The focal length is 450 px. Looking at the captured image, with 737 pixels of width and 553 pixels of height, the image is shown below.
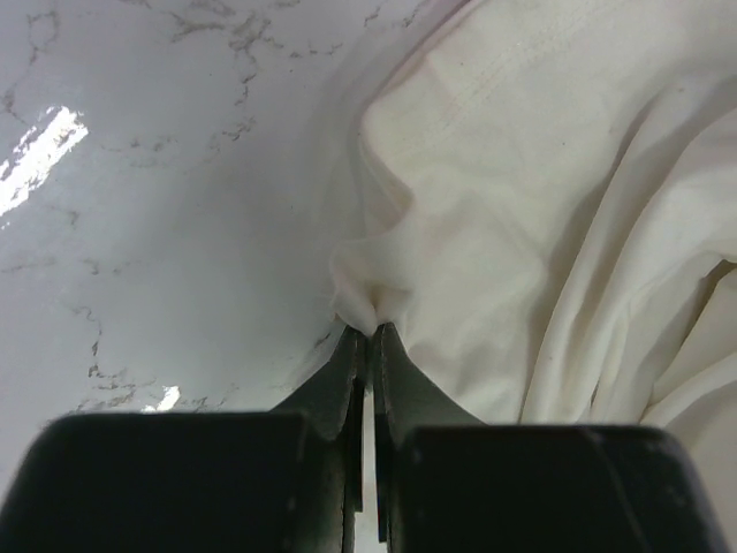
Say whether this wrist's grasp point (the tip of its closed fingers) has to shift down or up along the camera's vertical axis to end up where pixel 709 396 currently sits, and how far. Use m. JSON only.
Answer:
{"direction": "down", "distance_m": 0.041}

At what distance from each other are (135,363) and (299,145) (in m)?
0.08

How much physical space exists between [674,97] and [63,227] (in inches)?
8.37

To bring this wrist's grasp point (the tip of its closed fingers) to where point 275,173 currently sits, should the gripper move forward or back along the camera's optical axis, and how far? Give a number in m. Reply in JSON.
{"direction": "back", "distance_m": 0.024}

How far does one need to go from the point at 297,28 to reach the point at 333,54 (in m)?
0.01

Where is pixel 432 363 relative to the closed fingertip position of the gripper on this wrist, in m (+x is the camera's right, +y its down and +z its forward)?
(0.023, 0.013, 0.017)

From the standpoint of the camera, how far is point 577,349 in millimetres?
176

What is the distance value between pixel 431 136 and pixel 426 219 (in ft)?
0.08

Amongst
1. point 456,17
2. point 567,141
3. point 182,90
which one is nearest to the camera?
point 182,90

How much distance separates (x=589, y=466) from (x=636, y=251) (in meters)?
0.16

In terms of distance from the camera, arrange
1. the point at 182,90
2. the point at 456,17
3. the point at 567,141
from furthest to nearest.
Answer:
the point at 567,141 > the point at 456,17 > the point at 182,90

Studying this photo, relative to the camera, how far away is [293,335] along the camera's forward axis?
0.469 ft

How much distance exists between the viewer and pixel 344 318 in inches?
5.75

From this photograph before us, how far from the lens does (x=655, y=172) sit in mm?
179

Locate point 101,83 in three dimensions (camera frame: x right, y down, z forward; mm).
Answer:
(-63, -45, 102)

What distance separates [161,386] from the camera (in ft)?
0.43

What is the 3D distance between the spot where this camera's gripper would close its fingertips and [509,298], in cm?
5.9

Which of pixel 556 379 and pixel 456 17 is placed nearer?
pixel 456 17

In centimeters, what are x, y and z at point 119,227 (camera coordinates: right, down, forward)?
(-6.5, -1.3, 11.3)

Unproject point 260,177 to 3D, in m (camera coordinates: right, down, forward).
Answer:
(-0.031, -0.028, 0.124)

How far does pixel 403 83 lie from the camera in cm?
13.0

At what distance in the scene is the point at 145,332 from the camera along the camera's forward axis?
0.405ft

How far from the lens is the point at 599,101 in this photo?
16.2 cm

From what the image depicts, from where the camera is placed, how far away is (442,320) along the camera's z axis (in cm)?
16.3

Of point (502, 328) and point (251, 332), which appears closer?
point (251, 332)

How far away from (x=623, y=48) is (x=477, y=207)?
0.259 feet
